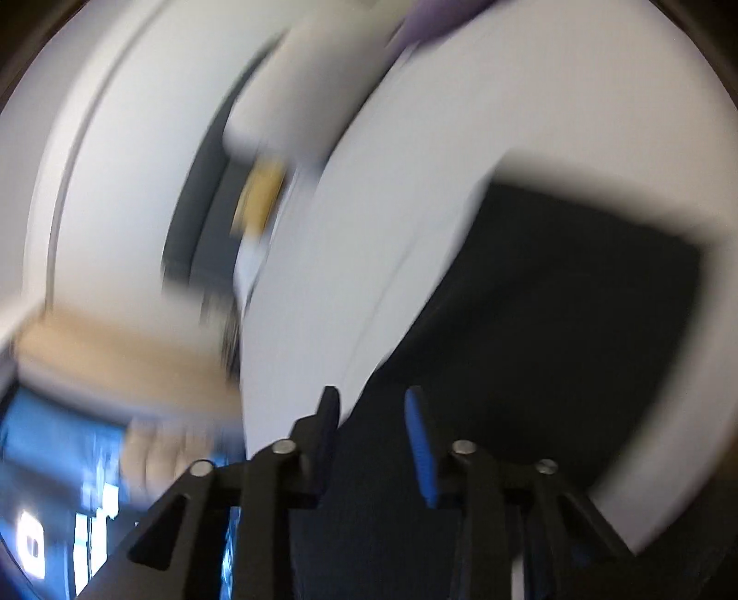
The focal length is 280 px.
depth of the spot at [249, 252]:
1.5m.
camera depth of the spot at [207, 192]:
1.6m.
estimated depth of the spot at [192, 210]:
1.6m.
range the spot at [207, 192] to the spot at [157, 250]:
0.6m.
